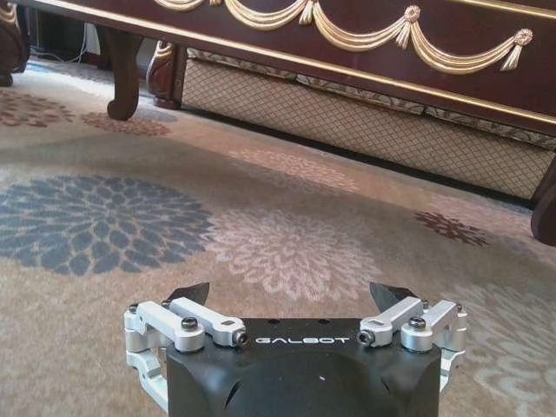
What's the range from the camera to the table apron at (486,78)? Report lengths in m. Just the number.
0.348
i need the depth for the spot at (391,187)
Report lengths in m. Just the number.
1.220
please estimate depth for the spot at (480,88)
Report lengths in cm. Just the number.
35.2
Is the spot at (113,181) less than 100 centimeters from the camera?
Yes
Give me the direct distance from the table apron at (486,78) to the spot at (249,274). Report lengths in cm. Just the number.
39.1
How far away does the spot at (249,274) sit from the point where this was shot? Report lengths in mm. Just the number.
526
